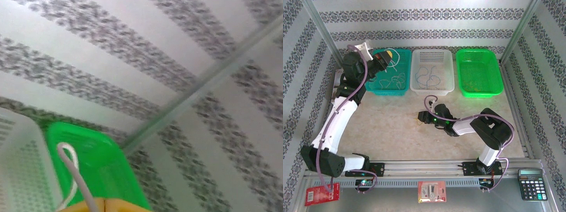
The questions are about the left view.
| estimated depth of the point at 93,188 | 801 mm. |
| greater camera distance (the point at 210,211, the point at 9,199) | The point at 210,211. |
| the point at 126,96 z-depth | 798 mm. |
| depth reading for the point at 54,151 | 626 mm. |
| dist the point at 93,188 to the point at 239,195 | 368 mm. |
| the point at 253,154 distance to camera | 799 mm. |
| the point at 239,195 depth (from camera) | 795 mm. |
